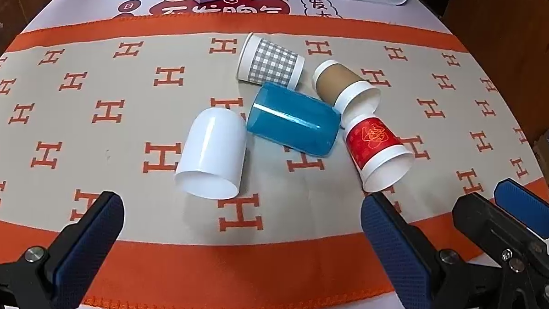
**Question:** If a person looks straight into the lens, is the blue plastic cup seen at 287,117 on their right side relative to the red paper cup seen at 381,159?
[A] yes
[B] no
**Answer:** [A]

**Question:** Someone behind the camera has a finger on the blue plastic cup seen at 287,117. Should I tell them to slide it right or left to reach the red paper cup seen at 381,159?
[A] right
[B] left
**Answer:** [A]

